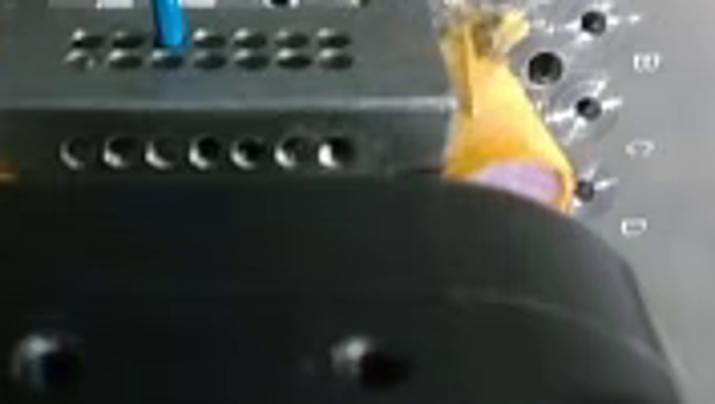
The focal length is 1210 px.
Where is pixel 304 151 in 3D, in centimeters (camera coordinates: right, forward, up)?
(-0.5, 12.1, 0.5)

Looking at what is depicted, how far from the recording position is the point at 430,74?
124 millimetres

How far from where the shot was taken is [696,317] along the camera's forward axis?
321mm

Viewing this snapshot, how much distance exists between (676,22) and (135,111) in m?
0.210

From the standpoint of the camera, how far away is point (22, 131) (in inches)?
4.58

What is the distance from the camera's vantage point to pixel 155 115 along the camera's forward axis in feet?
0.383

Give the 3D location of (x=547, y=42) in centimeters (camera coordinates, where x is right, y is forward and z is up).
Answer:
(4.4, 30.1, 3.7)

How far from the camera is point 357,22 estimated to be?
13.2 cm

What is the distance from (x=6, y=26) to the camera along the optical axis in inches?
5.04

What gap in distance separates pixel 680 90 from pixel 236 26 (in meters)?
0.197

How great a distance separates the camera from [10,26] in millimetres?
128

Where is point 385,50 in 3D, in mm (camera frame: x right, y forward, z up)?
(3, 127, 15)

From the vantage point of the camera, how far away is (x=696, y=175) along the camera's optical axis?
12.25 inches

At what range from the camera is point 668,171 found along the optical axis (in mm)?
311
